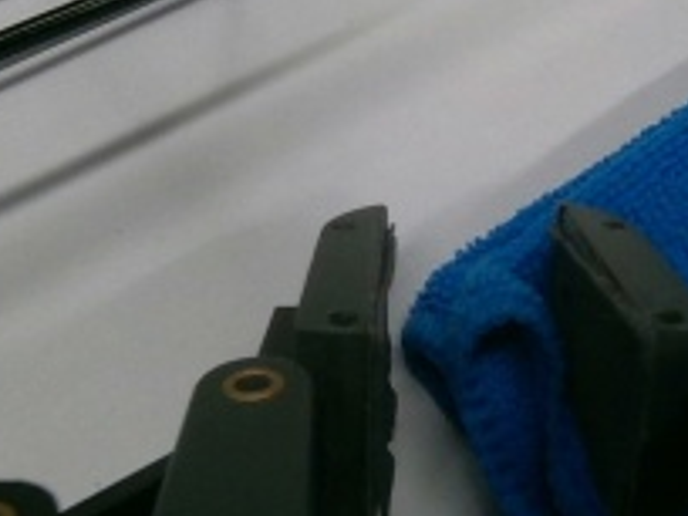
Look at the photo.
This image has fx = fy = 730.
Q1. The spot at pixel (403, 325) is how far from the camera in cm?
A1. The spot at pixel (403, 325) sits about 10.1 cm away.

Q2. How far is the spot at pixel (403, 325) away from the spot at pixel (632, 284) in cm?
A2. 3.4 cm

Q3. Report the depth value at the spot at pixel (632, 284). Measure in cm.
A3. 7.5 cm from the camera.

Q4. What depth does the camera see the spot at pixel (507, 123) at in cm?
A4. It's about 13.1 cm away.

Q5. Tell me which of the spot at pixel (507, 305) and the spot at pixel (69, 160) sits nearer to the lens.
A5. The spot at pixel (507, 305) is closer.

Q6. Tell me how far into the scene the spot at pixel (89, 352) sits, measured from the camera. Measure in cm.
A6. 11.0 cm, roughly.

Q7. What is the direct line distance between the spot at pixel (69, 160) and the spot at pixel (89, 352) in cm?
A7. ~3.3 cm

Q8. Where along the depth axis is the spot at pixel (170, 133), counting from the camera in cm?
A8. 12.5 cm.

